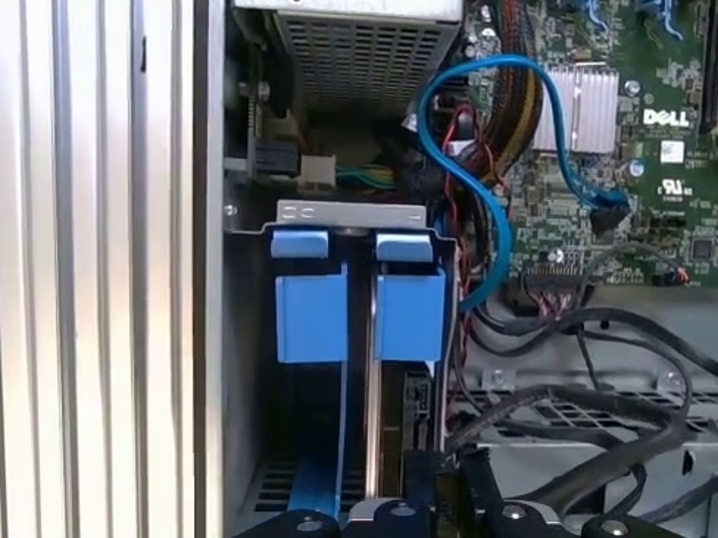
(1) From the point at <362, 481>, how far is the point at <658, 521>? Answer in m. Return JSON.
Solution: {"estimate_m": 0.131}
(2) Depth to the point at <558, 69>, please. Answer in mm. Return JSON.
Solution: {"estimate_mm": 300}
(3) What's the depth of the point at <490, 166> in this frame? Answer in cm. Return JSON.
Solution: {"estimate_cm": 24.9}
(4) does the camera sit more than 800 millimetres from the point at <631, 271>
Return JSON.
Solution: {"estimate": false}
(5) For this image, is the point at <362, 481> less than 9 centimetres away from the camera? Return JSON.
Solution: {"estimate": false}
